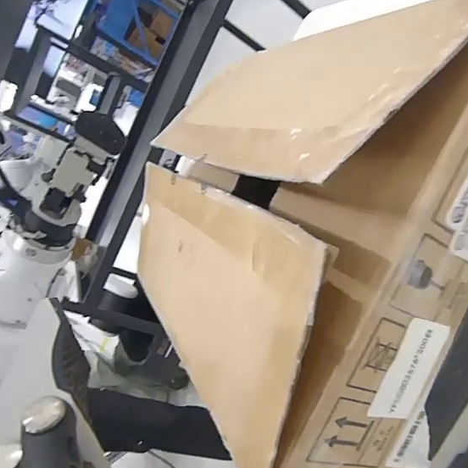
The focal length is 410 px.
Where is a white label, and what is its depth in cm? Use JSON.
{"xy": [408, 376], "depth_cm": 20.4}
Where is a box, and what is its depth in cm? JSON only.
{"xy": [437, 143], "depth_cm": 16.2}
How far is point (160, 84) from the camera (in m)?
1.039
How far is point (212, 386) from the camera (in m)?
0.228
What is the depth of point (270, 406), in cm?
17.9
